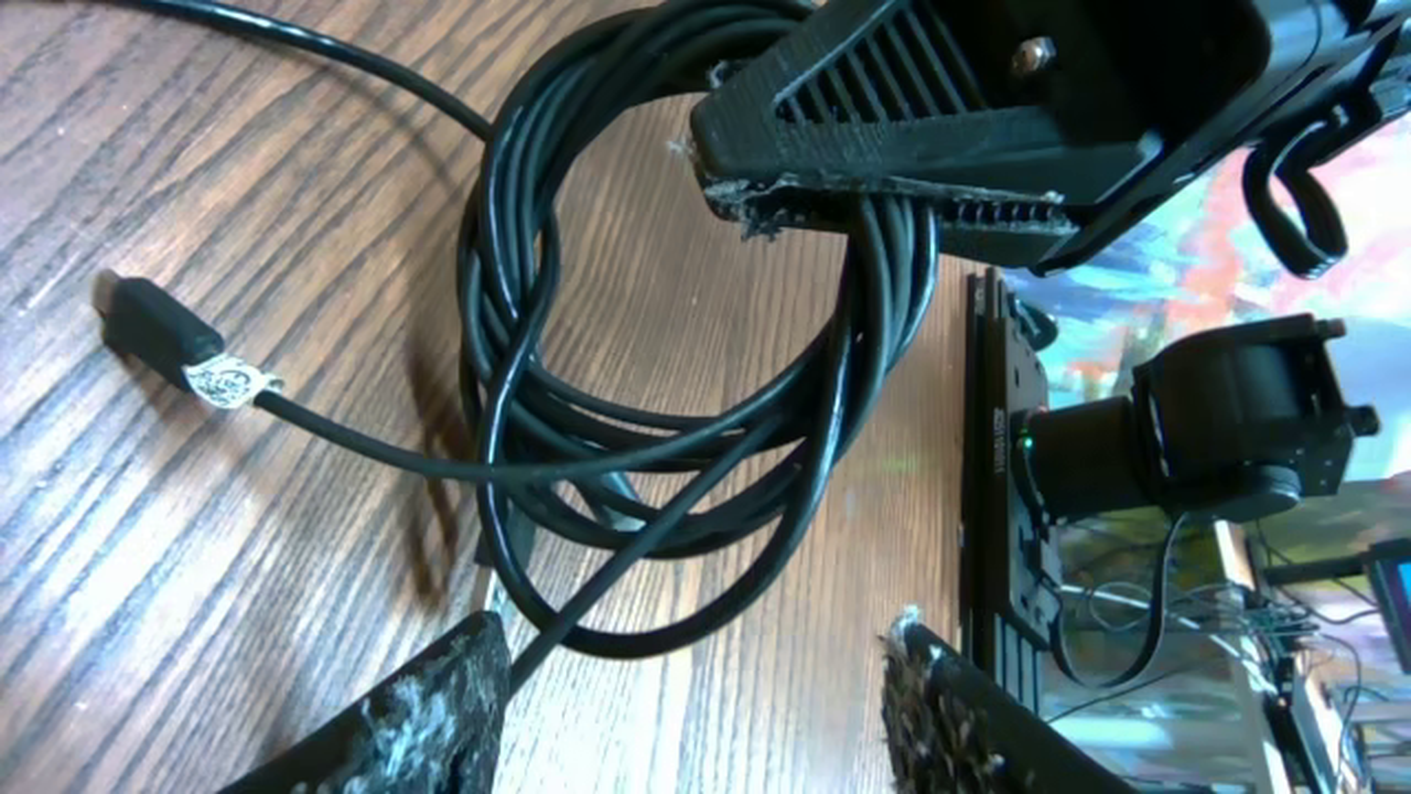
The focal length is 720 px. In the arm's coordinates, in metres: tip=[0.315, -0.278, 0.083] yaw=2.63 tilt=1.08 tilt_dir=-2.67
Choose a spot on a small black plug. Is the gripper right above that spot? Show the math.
Small black plug: at (155, 329)
Where the gripper would land: (387, 657)
Gap right in the picture ≈ -0.059 m
Gap up in the picture ≈ 0.055 m
Picture right, in the arm's axes = (cos(yaw), sin(yaw)) = (cos(2.63), sin(2.63)) = (-0.872, 0.490)
Picture up, in the arm's axes = (-sin(yaw), cos(yaw)) = (-0.490, -0.872)
Move = gap right × picture right + gap up × picture up = -0.059 × (-0.872, 0.490) + 0.055 × (-0.490, -0.872) = (0.024, -0.077) m
Goal = tip + move = (0.315, -0.278) + (0.024, -0.077) = (0.339, -0.355) m
Distance to move = √(0.024² + (-0.077)²) = 0.081 m
Lined up (within 0.02 m)? 0.081 ≥ 0.02, so no
